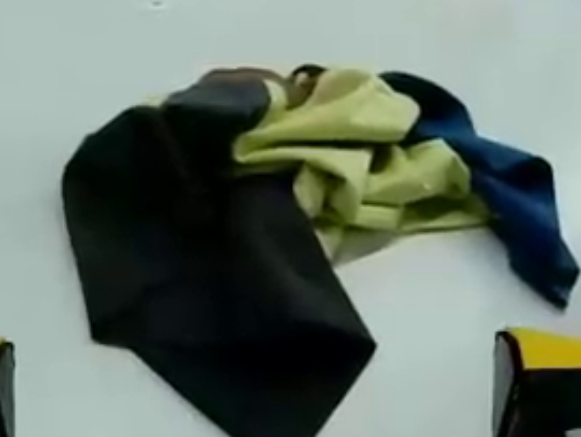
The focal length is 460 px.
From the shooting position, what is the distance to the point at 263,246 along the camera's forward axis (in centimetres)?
22.0

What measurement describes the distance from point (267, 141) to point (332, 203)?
0.165ft

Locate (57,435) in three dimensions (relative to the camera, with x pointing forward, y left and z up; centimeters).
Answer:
(15.6, 9.1, -9.4)

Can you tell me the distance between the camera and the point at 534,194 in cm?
27.3

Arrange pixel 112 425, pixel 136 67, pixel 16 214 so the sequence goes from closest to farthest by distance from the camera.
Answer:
1. pixel 112 425
2. pixel 16 214
3. pixel 136 67

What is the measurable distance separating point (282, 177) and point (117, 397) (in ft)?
0.465

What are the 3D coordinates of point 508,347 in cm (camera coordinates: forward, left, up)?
(9.9, -5.3, -3.3)

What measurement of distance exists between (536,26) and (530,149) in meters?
0.508

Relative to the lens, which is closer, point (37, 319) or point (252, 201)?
point (37, 319)

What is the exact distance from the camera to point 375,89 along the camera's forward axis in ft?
0.941

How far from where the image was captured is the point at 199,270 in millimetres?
227

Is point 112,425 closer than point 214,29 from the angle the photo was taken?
Yes

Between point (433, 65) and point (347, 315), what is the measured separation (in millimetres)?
365

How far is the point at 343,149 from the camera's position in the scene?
0.866 feet

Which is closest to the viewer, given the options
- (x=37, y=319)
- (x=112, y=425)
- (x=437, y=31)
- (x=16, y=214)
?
(x=112, y=425)

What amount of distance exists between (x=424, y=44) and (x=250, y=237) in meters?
0.414

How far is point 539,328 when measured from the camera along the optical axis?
0.236 metres

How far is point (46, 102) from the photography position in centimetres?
31.3

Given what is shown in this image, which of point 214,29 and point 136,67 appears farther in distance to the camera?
point 214,29

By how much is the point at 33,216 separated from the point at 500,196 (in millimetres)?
285

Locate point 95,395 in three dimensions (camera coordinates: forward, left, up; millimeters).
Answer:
(173, 80, -79)

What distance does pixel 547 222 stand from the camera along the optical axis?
0.257 meters

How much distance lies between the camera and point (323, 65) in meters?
0.426
